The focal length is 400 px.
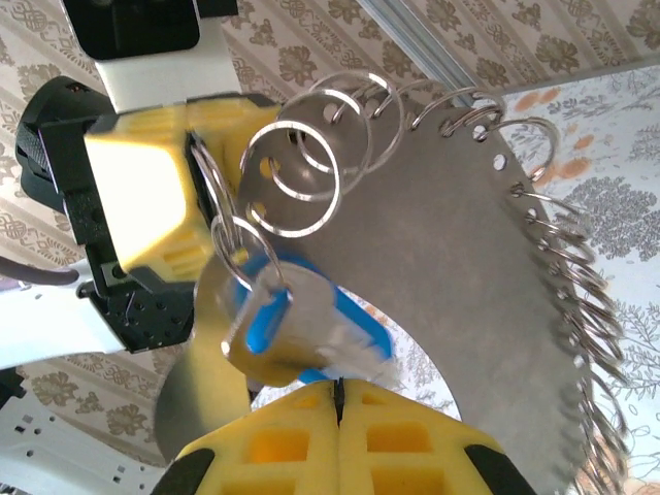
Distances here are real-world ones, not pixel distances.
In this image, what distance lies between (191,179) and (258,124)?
24 millimetres

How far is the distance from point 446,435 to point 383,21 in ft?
2.59

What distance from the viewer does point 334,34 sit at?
0.71 metres

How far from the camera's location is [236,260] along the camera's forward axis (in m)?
0.08

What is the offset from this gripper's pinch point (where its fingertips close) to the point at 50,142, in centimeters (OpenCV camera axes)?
(-9.9, -7.2, 4.5)

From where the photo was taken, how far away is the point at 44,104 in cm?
20.4

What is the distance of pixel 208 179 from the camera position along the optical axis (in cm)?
8.0

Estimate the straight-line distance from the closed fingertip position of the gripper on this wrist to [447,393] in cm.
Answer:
35.3

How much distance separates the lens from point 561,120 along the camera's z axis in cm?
51.9

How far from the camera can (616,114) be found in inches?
17.65

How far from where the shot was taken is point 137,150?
0.282 ft

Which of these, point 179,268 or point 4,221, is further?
point 4,221

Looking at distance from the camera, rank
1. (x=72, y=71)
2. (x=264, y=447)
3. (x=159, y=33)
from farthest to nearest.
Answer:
(x=72, y=71) > (x=159, y=33) > (x=264, y=447)

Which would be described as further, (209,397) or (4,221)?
(4,221)

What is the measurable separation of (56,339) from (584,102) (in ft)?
1.99

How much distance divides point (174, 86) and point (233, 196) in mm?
95

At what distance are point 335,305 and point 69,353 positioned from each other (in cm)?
26.5

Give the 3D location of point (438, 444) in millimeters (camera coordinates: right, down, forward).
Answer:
(17, 32, 64)

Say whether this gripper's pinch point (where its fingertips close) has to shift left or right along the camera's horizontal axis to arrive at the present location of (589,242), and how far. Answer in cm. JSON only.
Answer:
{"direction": "right", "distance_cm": 24.3}

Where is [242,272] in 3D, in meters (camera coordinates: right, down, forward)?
(-0.018, 0.005, 0.081)

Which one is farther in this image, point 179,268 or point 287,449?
point 179,268

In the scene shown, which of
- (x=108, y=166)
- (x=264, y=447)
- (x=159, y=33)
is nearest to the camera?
(x=264, y=447)

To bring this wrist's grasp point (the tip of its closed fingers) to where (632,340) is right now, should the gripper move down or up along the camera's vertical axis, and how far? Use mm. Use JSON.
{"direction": "down", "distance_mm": 35}

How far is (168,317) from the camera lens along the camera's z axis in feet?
0.81

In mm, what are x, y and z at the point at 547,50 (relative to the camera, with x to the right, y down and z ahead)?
(314, -289, 584)

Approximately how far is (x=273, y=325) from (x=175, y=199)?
33mm

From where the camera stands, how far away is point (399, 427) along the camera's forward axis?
70 mm
